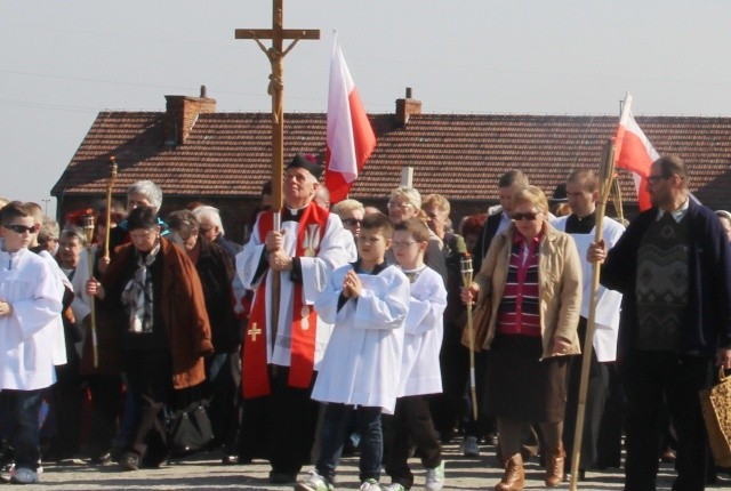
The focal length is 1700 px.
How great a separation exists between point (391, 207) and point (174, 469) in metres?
2.41

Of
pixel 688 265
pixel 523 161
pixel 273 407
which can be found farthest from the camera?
pixel 523 161

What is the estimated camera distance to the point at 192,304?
38.5 ft

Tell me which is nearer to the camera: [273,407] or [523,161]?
[273,407]

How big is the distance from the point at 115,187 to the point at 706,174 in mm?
16422

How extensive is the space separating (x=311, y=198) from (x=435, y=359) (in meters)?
1.40

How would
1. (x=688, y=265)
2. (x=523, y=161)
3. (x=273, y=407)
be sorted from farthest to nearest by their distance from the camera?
(x=523, y=161)
(x=273, y=407)
(x=688, y=265)

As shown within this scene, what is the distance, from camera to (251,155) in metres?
48.8

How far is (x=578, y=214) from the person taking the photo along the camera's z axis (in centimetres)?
1148

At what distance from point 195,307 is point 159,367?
49 cm

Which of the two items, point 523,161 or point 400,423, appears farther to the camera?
point 523,161

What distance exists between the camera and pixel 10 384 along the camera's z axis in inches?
429

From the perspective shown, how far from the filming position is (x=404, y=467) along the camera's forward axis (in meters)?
10.5

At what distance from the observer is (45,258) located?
11.2 meters

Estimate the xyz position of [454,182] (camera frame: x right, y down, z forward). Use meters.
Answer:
(2.45, -1.76, 47.03)

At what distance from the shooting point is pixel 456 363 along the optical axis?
13656 mm

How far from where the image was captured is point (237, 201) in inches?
1868

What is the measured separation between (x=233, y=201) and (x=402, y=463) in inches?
1469

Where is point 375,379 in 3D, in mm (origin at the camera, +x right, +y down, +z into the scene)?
(57, 785, 9930)

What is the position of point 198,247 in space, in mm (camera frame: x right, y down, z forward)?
(-1242, 13, 12602)

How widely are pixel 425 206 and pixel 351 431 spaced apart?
1.79 meters

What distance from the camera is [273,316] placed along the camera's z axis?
433 inches
